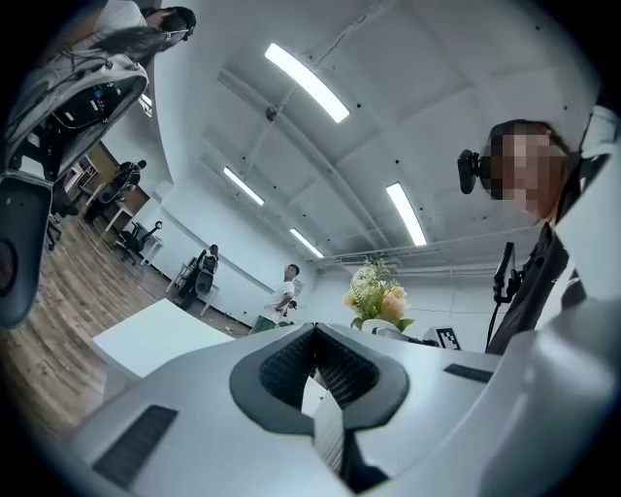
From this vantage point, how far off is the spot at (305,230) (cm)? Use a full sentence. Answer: The camera sees the spot at (305,230) at a depth of 418 cm.
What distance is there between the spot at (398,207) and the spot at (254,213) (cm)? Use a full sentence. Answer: Going straight from the spot at (398,207) to the spot at (254,213) covers 404 cm.
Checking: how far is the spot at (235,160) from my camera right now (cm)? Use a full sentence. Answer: From the lens, the spot at (235,160) is about 315 cm away.
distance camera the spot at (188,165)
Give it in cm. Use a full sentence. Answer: The z-distance from the camera to the spot at (188,165) is 327 cm.
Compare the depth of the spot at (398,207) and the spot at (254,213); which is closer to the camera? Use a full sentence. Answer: Between the spot at (254,213) and the spot at (398,207), the nearer to the camera turns out to be the spot at (398,207).
